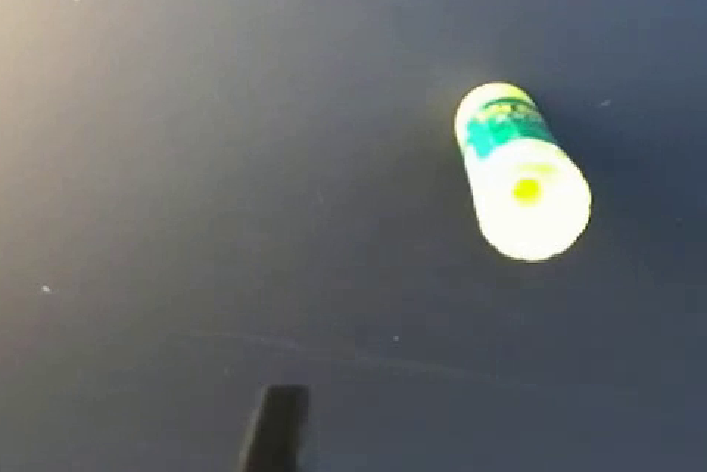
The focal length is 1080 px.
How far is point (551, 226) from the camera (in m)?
0.305
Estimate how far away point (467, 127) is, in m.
0.377
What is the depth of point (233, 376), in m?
0.445
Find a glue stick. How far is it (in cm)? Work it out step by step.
Position in the image: (529, 188)
Opposite edges: (471, 183), (567, 157)
Size in pixels = √((567 − 471)² + (183 − 157)²) = 99 px
Actual size ≈ 2.8 cm
Depth = focal length × actual size / size in pixels = 1080 × 2.8 / 99 = 30.5 cm
